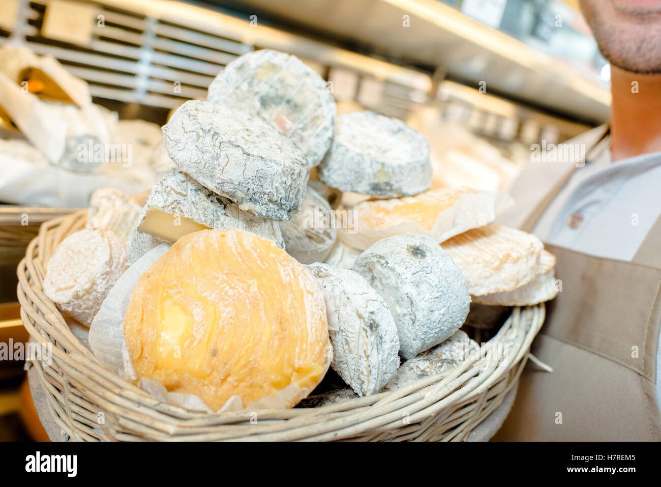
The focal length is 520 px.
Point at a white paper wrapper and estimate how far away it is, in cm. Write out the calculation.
Location: (115, 315)
Endpoints: (104, 364), (151, 250)
Span in pixels = sqrt((151 - 104)^2 + (364 - 250)^2) = 123 px
Physical span: about 7.9 cm
Distance = focal length * physical span / span in pixels = 520 * 7.9 / 123 = 33.4 cm
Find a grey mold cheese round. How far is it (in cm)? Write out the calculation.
Location: (238, 158)
Endpoints: (171, 117), (304, 196)
Span in pixels = sqrt((304 - 171)^2 + (196 - 117)^2) = 155 px
Physical span: about 9.7 cm
Distance = focal length * physical span / span in pixels = 520 * 9.7 / 155 = 32.5 cm
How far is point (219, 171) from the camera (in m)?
0.319
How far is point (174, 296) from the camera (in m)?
0.297
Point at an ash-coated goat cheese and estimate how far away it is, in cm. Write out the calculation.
Location: (197, 211)
Endpoints: (145, 204), (279, 226)
Span in pixels = sqrt((279 - 145)^2 + (226 - 204)^2) = 136 px
Physical span: about 8.8 cm
Distance = focal length * physical span / span in pixels = 520 * 8.8 / 136 = 33.6 cm
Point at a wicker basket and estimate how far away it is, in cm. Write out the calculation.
Location: (351, 418)
Endpoints: (33, 363), (498, 406)
Span in pixels = sqrt((498 - 33)^2 + (406 - 363)^2) = 467 px
Physical span: about 27.5 cm
Distance = focal length * physical span / span in pixels = 520 * 27.5 / 467 = 30.6 cm
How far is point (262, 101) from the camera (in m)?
0.422
